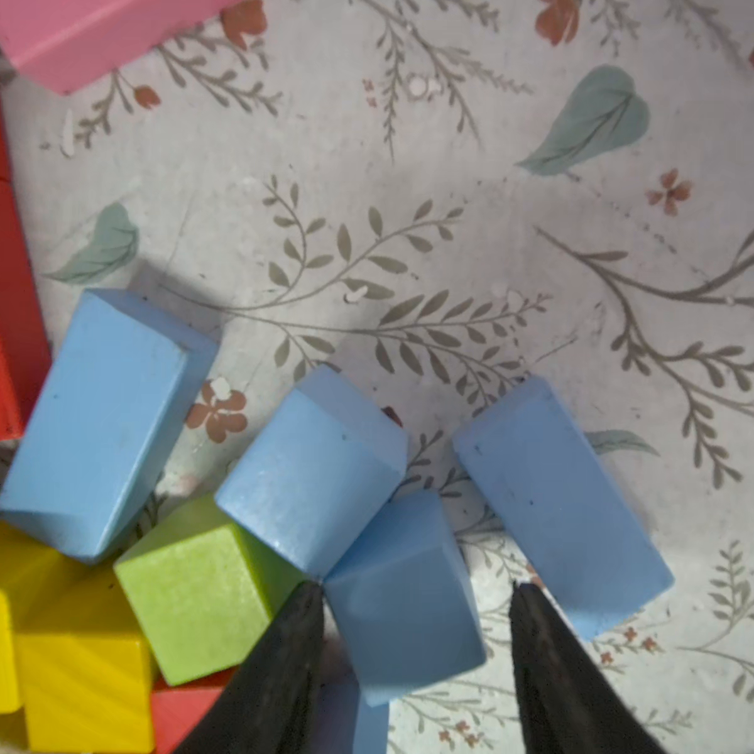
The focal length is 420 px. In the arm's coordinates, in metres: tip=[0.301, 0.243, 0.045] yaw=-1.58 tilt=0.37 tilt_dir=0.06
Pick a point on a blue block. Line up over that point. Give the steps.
Blue block: at (131, 365)
Spot straight below the gripper: (420, 609)
Offset right in the image ≈ -0.071 m
Offset up in the image ≈ 0.050 m
Image right, in the arm's axes = (cos(yaw), sin(yaw)) = (cos(-1.58), sin(-1.58)) = (-0.009, -1.000)
Image up, in the arm's axes = (-sin(yaw), cos(yaw)) = (1.000, -0.009)
Move = offset right × image right + offset up × image up = -0.071 × (-0.009, -1.000) + 0.050 × (1.000, -0.009) = (0.051, 0.071) m
Goal = tip + move = (0.301, 0.243) + (0.051, 0.071) = (0.352, 0.314) m
Distance to move = √(0.051² + 0.071²) = 0.087 m
Lined up before the move (within 0.02 m)? 0.087 ≥ 0.02, so no
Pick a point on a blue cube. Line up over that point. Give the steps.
Blue cube: at (319, 469)
Spot straight below the gripper: (420, 609)
Offset right in the image ≈ -0.022 m
Offset up in the image ≈ 0.030 m
Image right, in the arm's axes = (cos(yaw), sin(yaw)) = (cos(-1.58), sin(-1.58)) = (-0.009, -1.000)
Image up, in the arm's axes = (-sin(yaw), cos(yaw)) = (1.000, -0.009)
Move = offset right × image right + offset up × image up = -0.022 × (-0.009, -1.000) + 0.030 × (1.000, -0.009) = (0.030, 0.022) m
Goal = tip + move = (0.301, 0.243) + (0.030, 0.022) = (0.331, 0.265) m
Distance to move = √(0.030² + 0.022²) = 0.037 m
Lined up before the move (within 0.02 m)? 0.037 ≥ 0.02, so no
